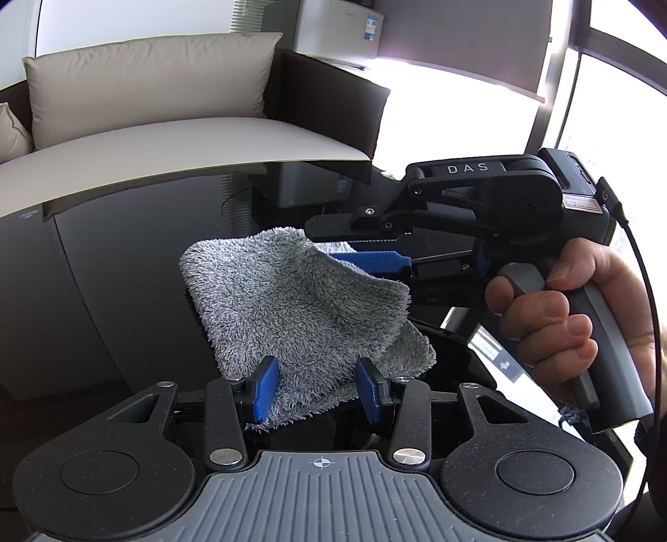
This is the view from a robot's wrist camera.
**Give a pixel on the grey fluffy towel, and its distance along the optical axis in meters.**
(291, 300), 0.20 m

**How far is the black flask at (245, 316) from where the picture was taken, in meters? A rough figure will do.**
I can't spot any black flask.

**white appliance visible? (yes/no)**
Yes

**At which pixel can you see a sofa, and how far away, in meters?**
(166, 138), 0.68 m

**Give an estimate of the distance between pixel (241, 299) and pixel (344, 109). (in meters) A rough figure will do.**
The distance is about 0.85 m.

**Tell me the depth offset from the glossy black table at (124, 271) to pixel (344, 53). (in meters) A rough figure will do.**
Looks like 0.95 m.

